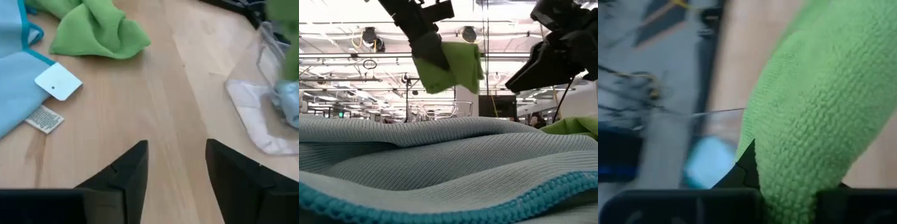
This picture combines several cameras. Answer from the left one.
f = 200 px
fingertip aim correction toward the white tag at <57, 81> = 0.118 meters left and 0.011 meters up
